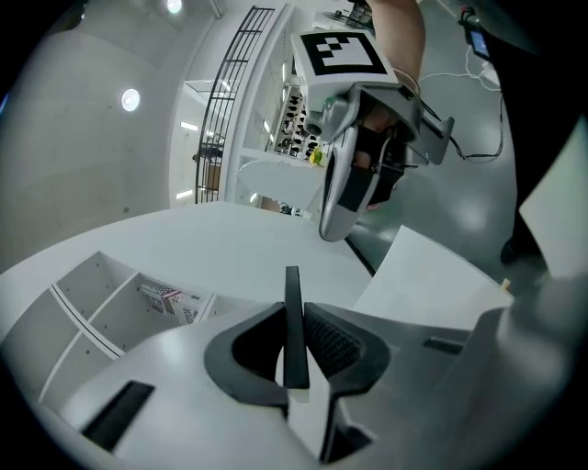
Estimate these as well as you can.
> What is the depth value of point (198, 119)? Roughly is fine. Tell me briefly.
Its depth is about 3.4m.
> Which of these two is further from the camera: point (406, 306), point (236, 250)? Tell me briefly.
Point (236, 250), I'd say.
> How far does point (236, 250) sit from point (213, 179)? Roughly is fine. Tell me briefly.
Roughly 3.7m in a straight line.
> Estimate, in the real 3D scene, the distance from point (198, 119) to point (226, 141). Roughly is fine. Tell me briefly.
That's roughly 2.1m.
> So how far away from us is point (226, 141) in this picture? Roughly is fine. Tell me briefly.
About 3.1m from the camera.
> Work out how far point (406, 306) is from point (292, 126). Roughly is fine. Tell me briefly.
Roughly 4.7m in a straight line.
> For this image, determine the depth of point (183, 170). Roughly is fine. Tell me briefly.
Roughly 3.9m.
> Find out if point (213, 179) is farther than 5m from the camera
No.
